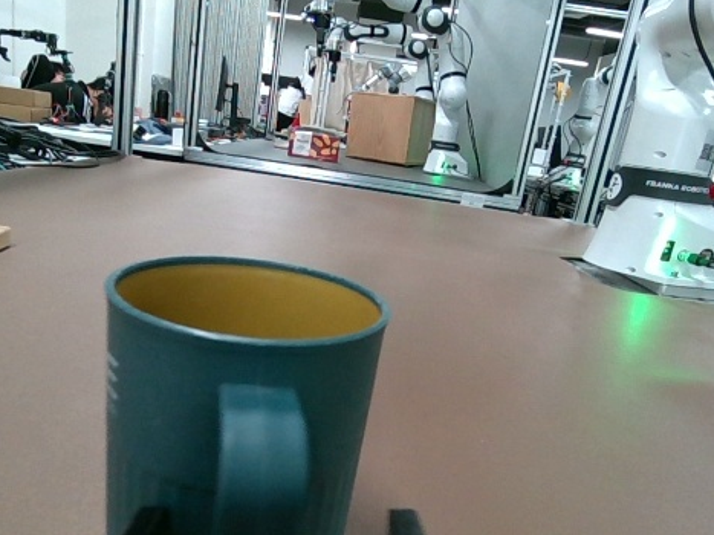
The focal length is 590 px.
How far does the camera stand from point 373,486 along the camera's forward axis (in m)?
0.247

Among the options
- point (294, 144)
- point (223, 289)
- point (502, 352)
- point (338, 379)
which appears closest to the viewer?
point (338, 379)

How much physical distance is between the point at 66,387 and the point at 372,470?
0.521ft

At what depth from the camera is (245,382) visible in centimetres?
12.7

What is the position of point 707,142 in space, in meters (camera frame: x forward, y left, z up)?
(0.799, -0.446, 0.158)

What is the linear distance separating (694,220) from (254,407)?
2.702 ft

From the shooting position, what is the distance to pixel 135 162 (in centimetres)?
137.2

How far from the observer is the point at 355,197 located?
132.9cm

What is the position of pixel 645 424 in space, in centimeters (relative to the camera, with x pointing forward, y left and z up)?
(36.0, -17.3, -9.4)

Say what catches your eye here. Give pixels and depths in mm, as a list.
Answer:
- cup (242,440): 113 mm

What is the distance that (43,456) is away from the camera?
8.95 inches

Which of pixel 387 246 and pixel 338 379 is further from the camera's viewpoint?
pixel 387 246

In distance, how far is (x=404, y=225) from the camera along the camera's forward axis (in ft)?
3.433

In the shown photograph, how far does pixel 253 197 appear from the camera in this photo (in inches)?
42.72

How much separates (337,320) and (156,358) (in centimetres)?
7.0

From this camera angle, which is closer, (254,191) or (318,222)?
(318,222)

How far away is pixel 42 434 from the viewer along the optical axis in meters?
0.242
